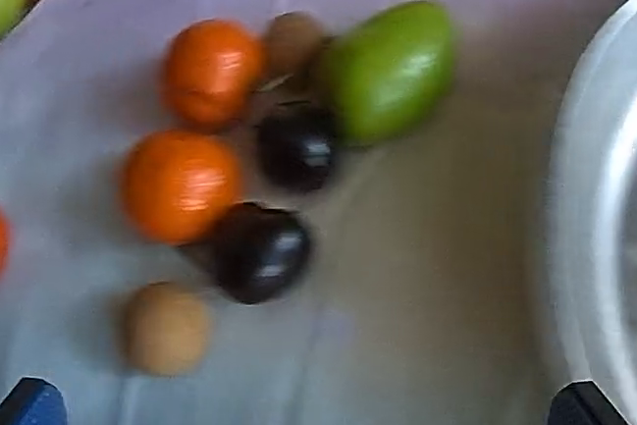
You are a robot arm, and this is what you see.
**Question:** Choose which is longer in real life, the small brown round fruit located at (168, 325) or the green fruit located at (386, 73). Return JSON.
**Answer:** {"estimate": "green fruit"}

**Question:** Take the green fruit located at (386, 73) as the reference point: in the frame, is the small brown round fruit located at (168, 325) up or down from it? Return JSON.
**Answer:** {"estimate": "down"}

**Question:** To get to the small brown round fruit located at (168, 325) in this view, which way must the green fruit located at (386, 73) slide, left or right? Return JSON.
**Answer:** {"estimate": "left"}

